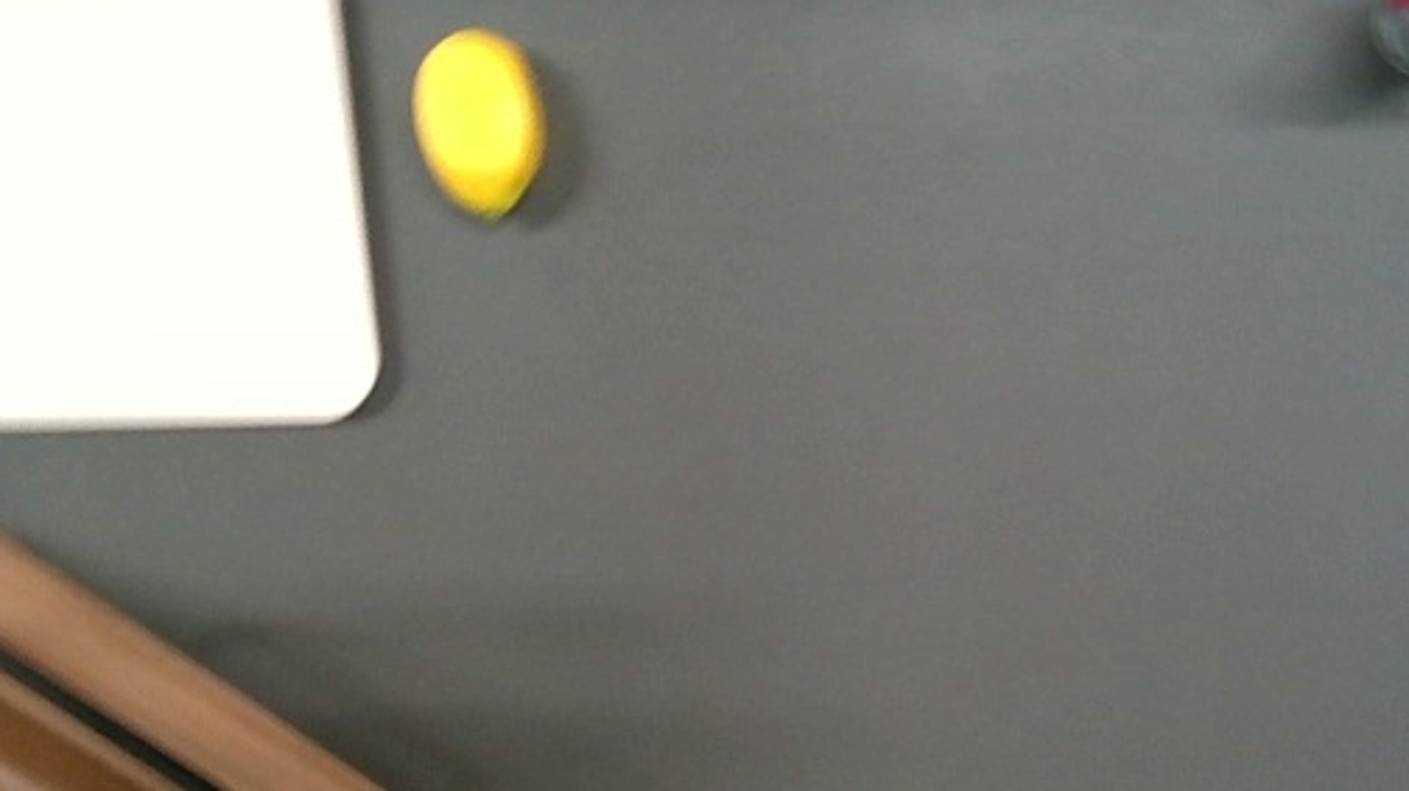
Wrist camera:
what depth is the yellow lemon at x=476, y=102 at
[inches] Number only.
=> 20.4
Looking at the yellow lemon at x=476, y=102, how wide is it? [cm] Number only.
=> 6.2
